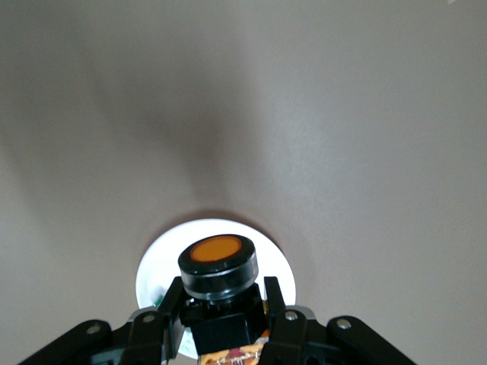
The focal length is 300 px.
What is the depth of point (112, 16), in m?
0.290
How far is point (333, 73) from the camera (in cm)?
29.8
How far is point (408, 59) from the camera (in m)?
0.294
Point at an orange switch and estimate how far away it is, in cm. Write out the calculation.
Pixel: (218, 267)
Endpoints: (181, 277), (256, 258)
Apparent size = √((256 − 181)² + (277 − 258)²) = 77 px
Real size ≈ 3.3 cm
Depth = focal length × real size ÷ apparent size = 300 × 3.3 ÷ 77 = 12.9 cm
